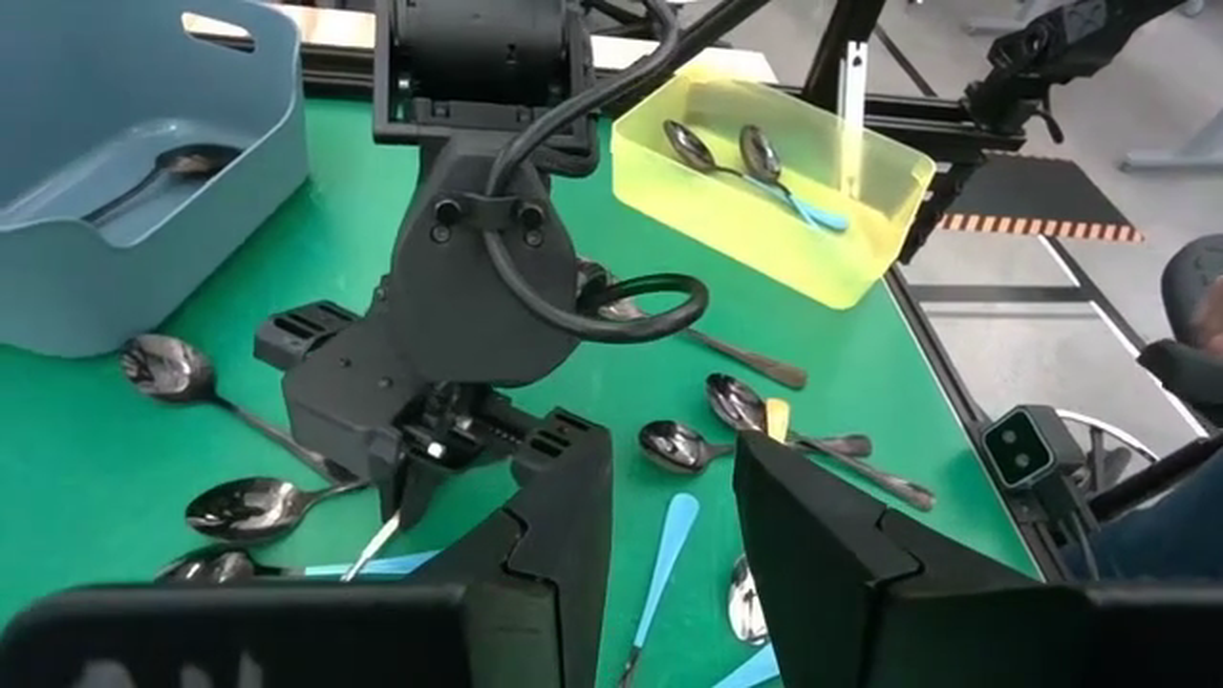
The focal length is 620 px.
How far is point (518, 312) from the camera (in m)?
0.203
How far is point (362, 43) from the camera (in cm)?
64.4
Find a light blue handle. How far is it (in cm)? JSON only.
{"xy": [681, 513], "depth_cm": 37.1}
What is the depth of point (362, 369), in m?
0.266
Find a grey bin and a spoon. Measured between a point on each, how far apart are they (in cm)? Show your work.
Grey bin: pixel (121, 88), depth: about 47.6 cm
Spoon: pixel (253, 509), depth: about 32.2 cm
Offset in the image plane: about 34.7 cm
Depth offset = 47.6 - 32.2 = 15.4 cm
Distance = sqrt(offset in the image plane^2 + depth offset^2) = sqrt(34.7^2 + 15.4^2) = 38.0 cm
